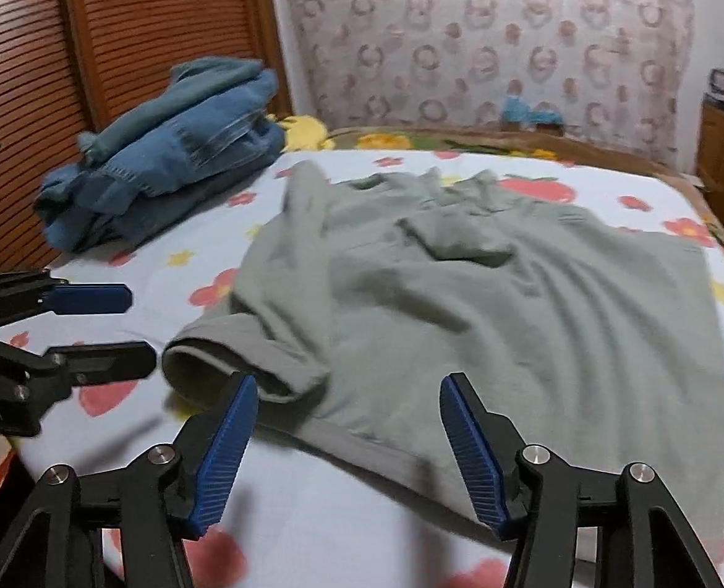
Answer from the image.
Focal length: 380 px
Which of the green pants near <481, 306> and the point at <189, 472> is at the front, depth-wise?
The point at <189, 472>.
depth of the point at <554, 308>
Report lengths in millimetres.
Around 205 mm.
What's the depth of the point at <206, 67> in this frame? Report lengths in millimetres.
Around 401 mm.
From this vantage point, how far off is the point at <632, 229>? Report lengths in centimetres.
Around 27.1 cm.
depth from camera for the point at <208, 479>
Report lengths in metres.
Around 0.074 m.
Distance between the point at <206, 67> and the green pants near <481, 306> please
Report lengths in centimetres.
Around 43.2 cm.
